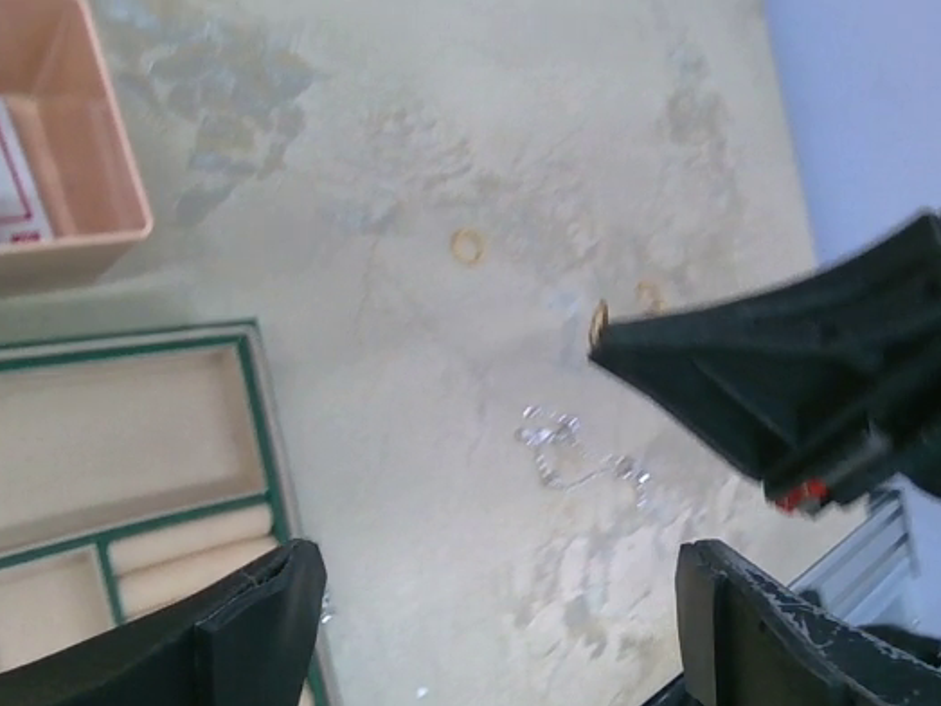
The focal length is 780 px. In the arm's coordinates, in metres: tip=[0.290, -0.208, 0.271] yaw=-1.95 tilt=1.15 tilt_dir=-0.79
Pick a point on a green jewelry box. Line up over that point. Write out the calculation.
Green jewelry box: pixel (26, 488)
Where the gripper would land: (181, 552)
Offset right in the picture ≈ -0.051 m
Offset up in the picture ≈ 0.022 m
Picture right, in the arm's axes = (cos(yaw), sin(yaw)) = (cos(-1.95), sin(-1.95)) = (-0.370, -0.929)
Picture up, in the arm's axes = (-sin(yaw), cos(yaw)) = (0.929, -0.370)
Move = offset right * picture right + offset up * picture up = -0.051 * (-0.370, -0.929) + 0.022 * (0.929, -0.370) = (0.039, 0.039) m
Target = tip + move = (0.290, -0.208) + (0.039, 0.039) = (0.329, -0.169) m
Distance to move = sqrt(0.039^2 + 0.039^2) = 0.055 m
Lined up before the move (within 0.02 m)? 0.055 >= 0.02, so no
